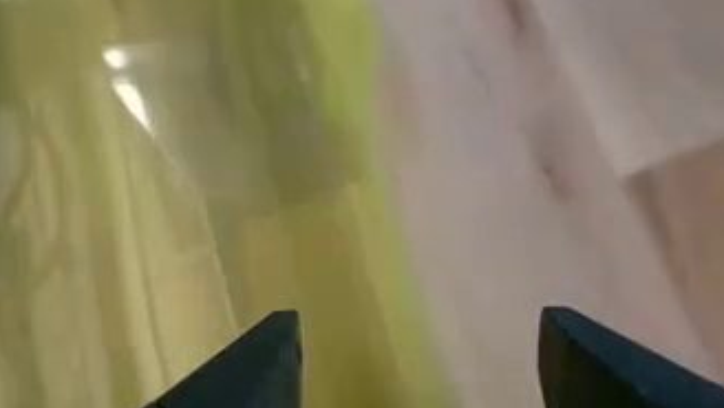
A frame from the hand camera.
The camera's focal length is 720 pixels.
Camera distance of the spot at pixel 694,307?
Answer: ~127 mm
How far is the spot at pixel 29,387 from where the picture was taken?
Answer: ~145 mm
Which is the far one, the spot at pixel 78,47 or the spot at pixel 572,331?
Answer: The spot at pixel 78,47
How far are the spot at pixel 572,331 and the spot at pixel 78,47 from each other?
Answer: ~127 mm
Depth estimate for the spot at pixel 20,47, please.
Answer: ~168 mm
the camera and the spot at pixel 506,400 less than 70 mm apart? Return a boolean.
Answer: False
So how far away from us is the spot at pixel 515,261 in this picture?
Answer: ~135 mm
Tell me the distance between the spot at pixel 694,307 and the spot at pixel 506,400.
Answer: ~37 mm
